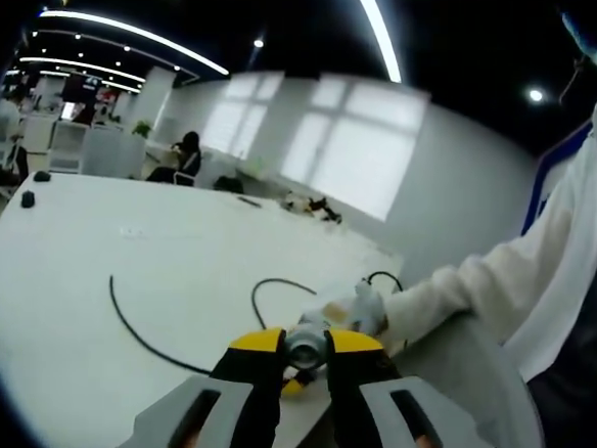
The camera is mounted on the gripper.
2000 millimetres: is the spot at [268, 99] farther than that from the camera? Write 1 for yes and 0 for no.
1
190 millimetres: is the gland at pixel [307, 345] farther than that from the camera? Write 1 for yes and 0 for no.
0
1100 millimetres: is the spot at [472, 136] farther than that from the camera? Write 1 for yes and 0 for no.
1
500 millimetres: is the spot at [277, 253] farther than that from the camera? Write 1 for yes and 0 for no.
1
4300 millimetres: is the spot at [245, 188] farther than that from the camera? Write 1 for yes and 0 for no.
0
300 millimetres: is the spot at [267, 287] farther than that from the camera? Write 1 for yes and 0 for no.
1
